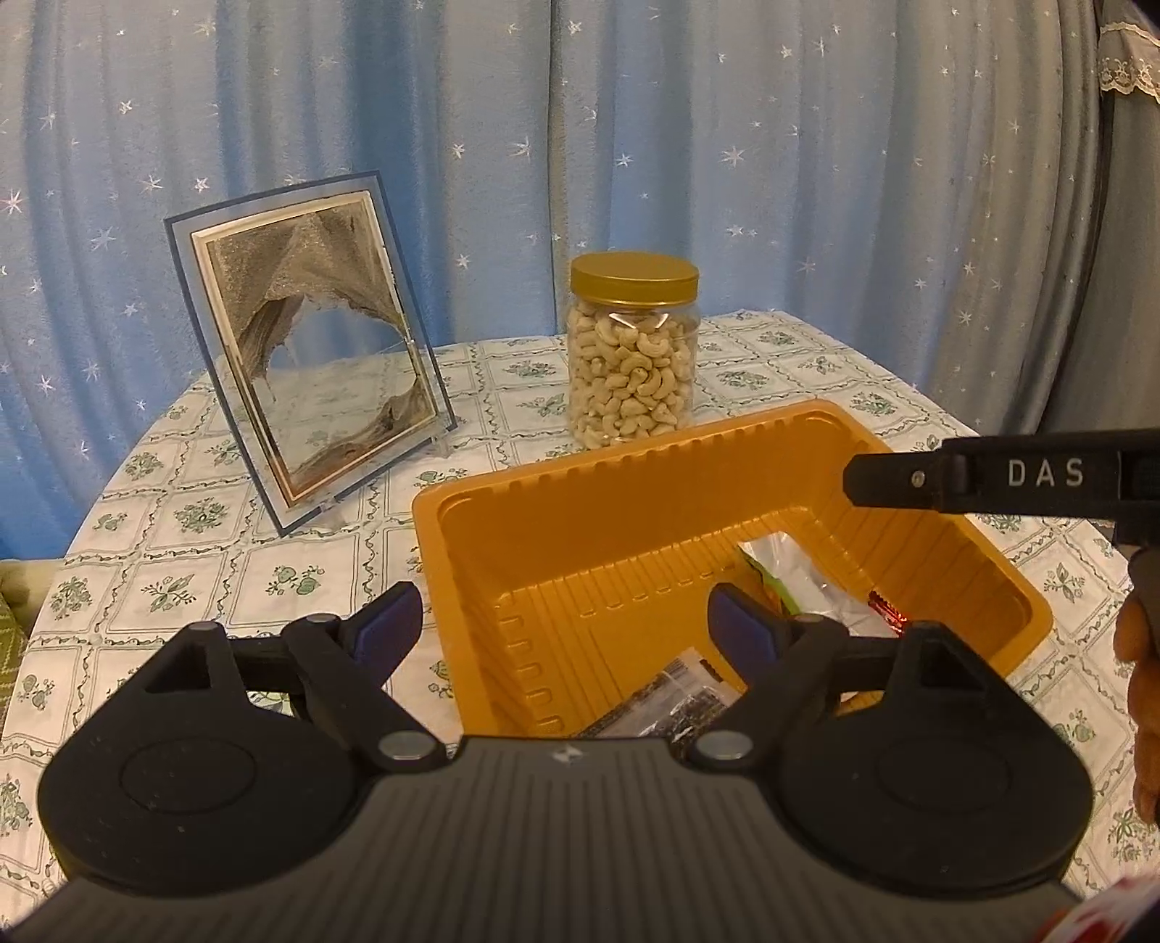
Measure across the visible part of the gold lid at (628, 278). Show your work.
Real size: about 8.9 cm
Opposite edges: (570, 275), (697, 283)
Apparent size = sqrt((697 - 570)^2 + (283 - 275)^2) = 127 px
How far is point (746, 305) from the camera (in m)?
0.71
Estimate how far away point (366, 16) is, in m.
0.43
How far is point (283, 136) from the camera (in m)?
0.47
